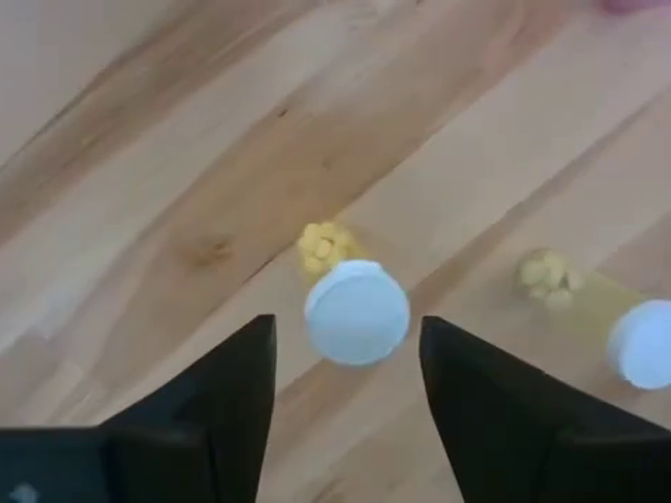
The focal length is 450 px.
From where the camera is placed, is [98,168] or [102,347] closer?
[98,168]

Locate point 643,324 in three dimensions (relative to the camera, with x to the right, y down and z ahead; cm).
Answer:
(8.6, 2.1, 13.1)

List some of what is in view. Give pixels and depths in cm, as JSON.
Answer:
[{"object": "white round cap", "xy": [357, 313], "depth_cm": 11.2}]

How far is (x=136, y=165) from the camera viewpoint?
5.84 inches

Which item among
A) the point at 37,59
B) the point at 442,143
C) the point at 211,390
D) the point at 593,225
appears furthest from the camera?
the point at 593,225

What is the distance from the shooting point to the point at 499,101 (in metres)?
0.163

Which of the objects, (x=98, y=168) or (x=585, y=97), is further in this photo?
(x=585, y=97)

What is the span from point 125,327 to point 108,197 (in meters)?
0.050

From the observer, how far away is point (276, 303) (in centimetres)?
17.4

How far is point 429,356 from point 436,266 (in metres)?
0.086

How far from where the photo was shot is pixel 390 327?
0.115 meters

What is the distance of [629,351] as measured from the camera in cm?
13.3

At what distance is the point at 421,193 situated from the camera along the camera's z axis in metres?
0.170

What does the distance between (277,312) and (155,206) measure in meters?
0.060

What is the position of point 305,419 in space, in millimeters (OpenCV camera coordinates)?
(-13, 73, 195)

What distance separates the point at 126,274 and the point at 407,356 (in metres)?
0.117

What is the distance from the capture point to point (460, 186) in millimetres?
172

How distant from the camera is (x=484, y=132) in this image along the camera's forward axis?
0.166m
